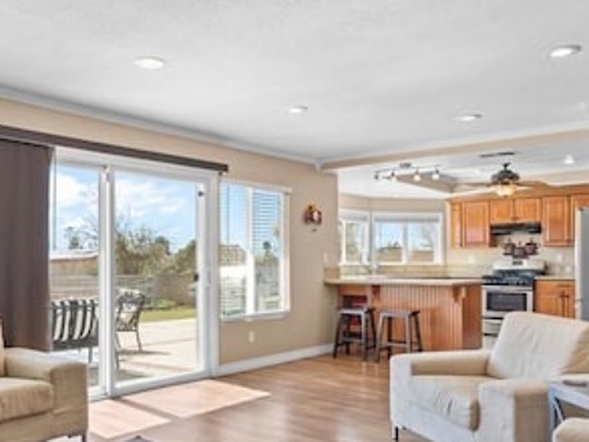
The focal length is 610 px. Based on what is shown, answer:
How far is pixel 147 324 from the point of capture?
5442mm

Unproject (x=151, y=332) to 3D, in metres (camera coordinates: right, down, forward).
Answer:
(-1.34, 1.04, 5.51)

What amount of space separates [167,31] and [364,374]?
164 inches

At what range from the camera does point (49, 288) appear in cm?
448

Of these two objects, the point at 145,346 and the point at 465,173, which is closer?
the point at 145,346

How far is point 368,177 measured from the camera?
28.2 feet

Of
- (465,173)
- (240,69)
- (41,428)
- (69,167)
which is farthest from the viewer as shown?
(465,173)

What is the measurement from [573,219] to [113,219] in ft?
22.7

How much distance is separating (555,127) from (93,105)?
407 centimetres

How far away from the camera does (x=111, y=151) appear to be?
16.4 ft

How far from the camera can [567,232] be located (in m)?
9.33

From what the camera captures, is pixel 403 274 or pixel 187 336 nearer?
pixel 187 336

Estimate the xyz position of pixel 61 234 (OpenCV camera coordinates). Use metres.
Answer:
(-1.88, 0.11, 4.73)

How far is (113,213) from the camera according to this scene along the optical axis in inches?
200

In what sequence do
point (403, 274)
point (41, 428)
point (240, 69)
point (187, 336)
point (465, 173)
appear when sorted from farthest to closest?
1. point (403, 274)
2. point (465, 173)
3. point (187, 336)
4. point (240, 69)
5. point (41, 428)

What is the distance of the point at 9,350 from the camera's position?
395 centimetres

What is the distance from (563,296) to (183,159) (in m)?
5.57

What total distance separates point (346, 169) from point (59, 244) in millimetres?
3904

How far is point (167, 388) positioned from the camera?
5407mm

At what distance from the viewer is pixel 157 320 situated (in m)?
5.55

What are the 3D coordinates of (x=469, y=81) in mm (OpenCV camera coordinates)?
(1185, -956, 4469)

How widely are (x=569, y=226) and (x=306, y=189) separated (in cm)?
421

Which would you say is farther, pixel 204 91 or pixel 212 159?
pixel 212 159
